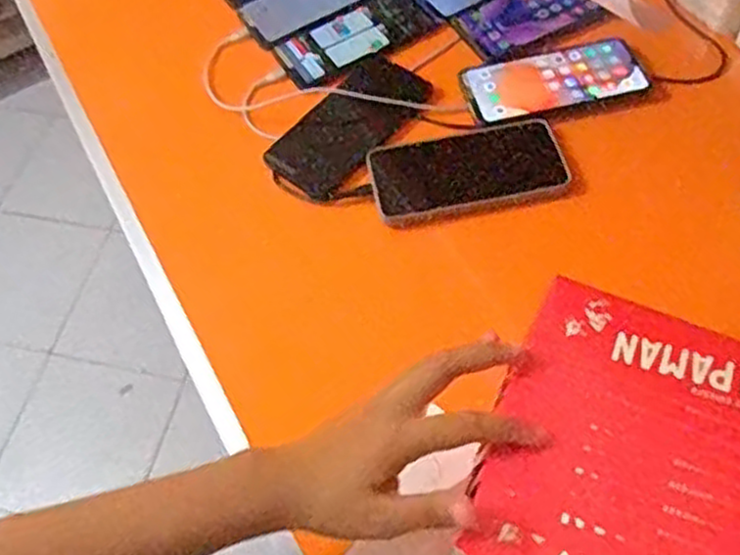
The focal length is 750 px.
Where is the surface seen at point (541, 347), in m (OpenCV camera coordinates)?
(0.105, 0.041, 0.466)

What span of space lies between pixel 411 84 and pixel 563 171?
16.9 cm

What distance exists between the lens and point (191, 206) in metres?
0.70

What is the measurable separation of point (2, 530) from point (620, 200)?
0.51 meters

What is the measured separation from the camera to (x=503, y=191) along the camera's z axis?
2.126 ft

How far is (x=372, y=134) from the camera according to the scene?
68.6 centimetres

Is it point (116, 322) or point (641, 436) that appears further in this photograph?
point (116, 322)

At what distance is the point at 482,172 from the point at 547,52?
0.531 ft

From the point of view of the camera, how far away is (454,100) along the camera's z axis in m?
0.69

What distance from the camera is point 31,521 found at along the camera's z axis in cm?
42.6

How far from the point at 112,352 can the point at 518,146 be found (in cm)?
113.9

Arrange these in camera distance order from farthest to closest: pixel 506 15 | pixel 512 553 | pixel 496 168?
pixel 506 15 > pixel 496 168 > pixel 512 553

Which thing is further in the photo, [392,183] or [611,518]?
[392,183]

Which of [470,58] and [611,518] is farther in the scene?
[470,58]

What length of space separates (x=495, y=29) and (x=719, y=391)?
43.4 centimetres

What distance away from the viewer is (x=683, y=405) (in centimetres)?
44.3

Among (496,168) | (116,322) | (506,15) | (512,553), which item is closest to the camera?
(512,553)

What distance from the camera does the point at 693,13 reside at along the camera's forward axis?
2.405ft

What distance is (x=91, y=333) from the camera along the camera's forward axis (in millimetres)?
1581

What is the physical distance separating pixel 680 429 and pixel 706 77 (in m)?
0.40

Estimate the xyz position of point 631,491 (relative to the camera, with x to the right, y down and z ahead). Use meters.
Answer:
(0.141, 0.113, 0.421)

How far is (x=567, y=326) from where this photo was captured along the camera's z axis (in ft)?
1.55

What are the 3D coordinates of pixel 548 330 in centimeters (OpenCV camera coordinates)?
(11.1, 3.1, 47.2)
